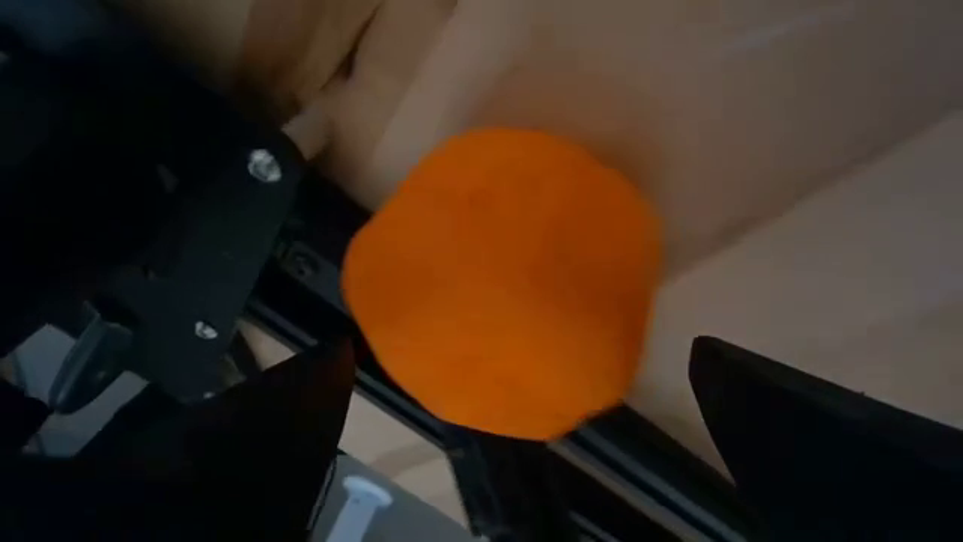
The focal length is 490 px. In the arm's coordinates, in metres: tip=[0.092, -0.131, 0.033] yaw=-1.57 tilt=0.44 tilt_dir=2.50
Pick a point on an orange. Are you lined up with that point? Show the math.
Orange: at (503, 279)
Going straight down, the gripper lands at: (529, 361)
Offset right in the image ≈ -0.008 m
Offset up in the image ≈ 0.018 m
Image right, in the arm's axes = (cos(yaw), sin(yaw)) = (cos(-1.57), sin(-1.57)) = (0.001, -1.000)
Image up, in the arm's axes = (-sin(yaw), cos(yaw)) = (1.000, 0.001)
Move = offset right * image right + offset up * image up = -0.008 * (0.001, -1.000) + 0.018 * (1.000, 0.001) = (0.018, 0.008) m
Target = tip + move = (0.092, -0.131) + (0.018, 0.008) = (0.110, -0.123) m
Distance to move = sqrt(0.018^2 + 0.008^2) = 0.01970 m
Lined up (within 0.02 m)? 0.01970 < 0.02, so yes
